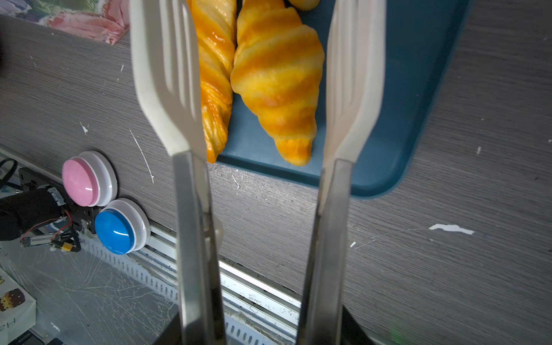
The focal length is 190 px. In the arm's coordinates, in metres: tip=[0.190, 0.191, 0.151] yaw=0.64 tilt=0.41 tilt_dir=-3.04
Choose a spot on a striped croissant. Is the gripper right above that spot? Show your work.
Striped croissant: pixel (278, 78)
Going straight down, the gripper lands at: (304, 190)
Gap right in the image: about -0.018 m
Gap up in the image: about 0.102 m
Image right, in the arm's axes = (cos(yaw), sin(yaw)) = (cos(0.64), sin(0.64)) = (0.802, 0.597)
Image up, in the arm's axes = (-sin(yaw), cos(yaw)) = (-0.597, 0.802)
Move = gap right * image right + gap up * image up = -0.018 * (0.802, 0.597) + 0.102 * (-0.597, 0.802) = (-0.075, 0.071) m
New position = tip + move = (0.190, 0.191) + (-0.075, 0.071) = (0.115, 0.262) m
Length of the move = sqrt((-0.075)^2 + 0.071^2) = 0.103 m
Lined up (within 0.02 m)? 0.103 >= 0.02, so no
